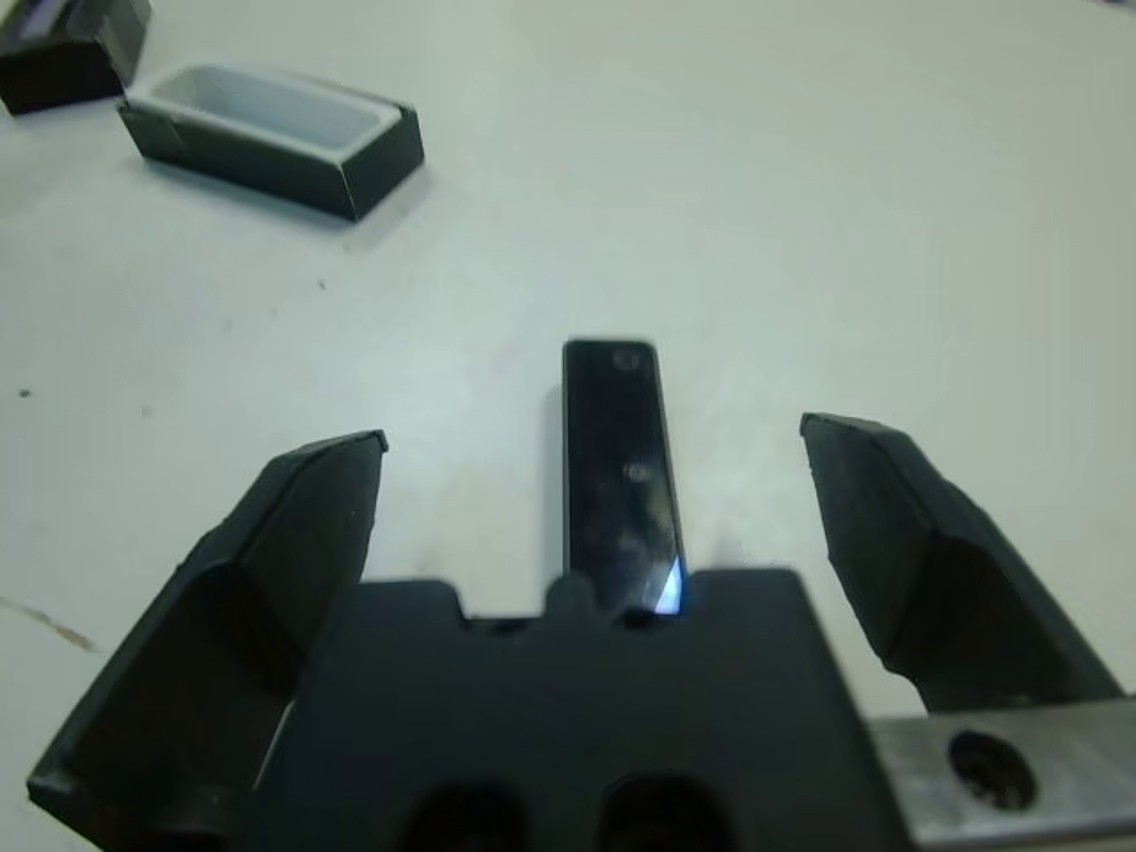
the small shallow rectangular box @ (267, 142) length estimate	10.8cm.
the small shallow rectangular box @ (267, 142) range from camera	18.0cm.
